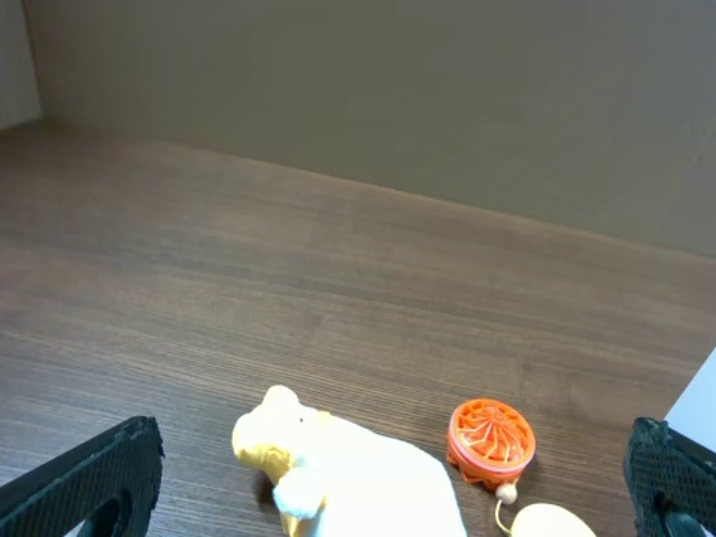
Input: The point at (x=437, y=454) or the point at (x=677, y=178): which one is farther away from the camera? Use a full sentence.
Output: For the point at (x=437, y=454) versus the point at (x=677, y=178), the deeper object is the point at (x=677, y=178).
Input: From the camera, how far is the point at (x=497, y=26)? Use a full sentence.
Output: Seen from the camera, the point at (x=497, y=26) lies at a depth of 19.8 inches.
Input: I'd like the distance from the camera to the point at (x=100, y=55). Use a full sentence.
Output: The range from the camera to the point at (x=100, y=55) is 24.5 inches.
Input: Could you tell me how far apart the point at (x=497, y=26) and the point at (x=46, y=87) really are? Use a full sentence.
Output: The real-world distance between the point at (x=497, y=26) and the point at (x=46, y=87) is approximately 22.6 inches.
